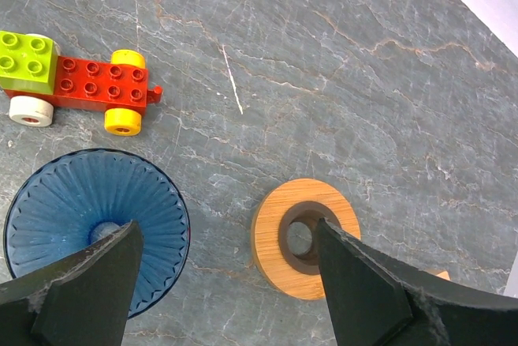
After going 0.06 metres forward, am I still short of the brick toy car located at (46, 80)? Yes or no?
yes
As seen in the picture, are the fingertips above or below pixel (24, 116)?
below
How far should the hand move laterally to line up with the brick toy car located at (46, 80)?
left by 11.9 centimetres
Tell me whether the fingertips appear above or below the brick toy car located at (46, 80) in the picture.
below
